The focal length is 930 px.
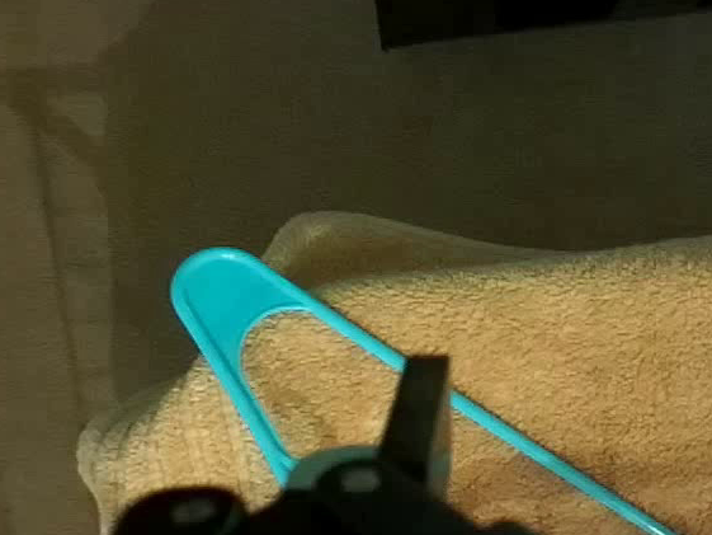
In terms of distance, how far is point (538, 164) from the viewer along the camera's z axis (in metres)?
1.117

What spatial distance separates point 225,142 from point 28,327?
333mm

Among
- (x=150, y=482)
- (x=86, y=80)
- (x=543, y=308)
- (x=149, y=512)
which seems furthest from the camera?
(x=86, y=80)

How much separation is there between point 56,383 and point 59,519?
17.3 centimetres

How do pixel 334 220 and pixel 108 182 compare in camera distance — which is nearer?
pixel 334 220

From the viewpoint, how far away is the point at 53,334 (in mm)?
1223

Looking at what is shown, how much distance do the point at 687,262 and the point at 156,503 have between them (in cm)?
33.1

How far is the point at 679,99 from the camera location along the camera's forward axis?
1.088m

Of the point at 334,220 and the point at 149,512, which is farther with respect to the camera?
the point at 334,220

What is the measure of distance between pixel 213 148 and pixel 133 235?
0.145m

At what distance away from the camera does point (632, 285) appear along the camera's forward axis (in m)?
0.396

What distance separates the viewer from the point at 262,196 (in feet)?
3.832

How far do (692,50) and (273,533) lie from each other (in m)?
1.094

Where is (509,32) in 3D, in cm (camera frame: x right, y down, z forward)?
(17.9, -27.4, 107.8)

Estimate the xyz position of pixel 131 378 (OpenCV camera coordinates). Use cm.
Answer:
(-27.0, 13.7, 121.2)

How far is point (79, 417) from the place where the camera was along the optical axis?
122.6cm

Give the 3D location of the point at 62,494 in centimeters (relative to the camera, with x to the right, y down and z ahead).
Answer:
(-35.8, 28.5, 123.7)

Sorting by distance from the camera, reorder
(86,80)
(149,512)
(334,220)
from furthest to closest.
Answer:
(86,80), (334,220), (149,512)

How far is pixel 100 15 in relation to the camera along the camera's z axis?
3.883 feet

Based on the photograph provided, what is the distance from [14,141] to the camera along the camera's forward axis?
3.974 feet

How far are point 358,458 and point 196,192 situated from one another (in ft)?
3.555

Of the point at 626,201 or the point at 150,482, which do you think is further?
the point at 626,201

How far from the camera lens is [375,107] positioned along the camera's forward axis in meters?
1.140
